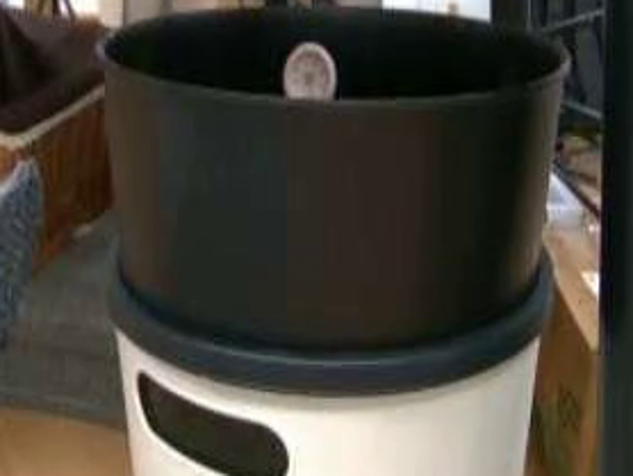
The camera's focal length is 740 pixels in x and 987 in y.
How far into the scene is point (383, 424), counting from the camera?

~28.9 cm

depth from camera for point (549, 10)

~218.0 cm

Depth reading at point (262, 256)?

~27.7 cm

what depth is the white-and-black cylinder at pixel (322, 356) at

~28.3 cm

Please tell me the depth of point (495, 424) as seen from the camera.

~31.3 cm

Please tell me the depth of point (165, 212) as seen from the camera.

~29.4 cm

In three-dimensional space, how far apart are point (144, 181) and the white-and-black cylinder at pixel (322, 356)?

~9.1 cm

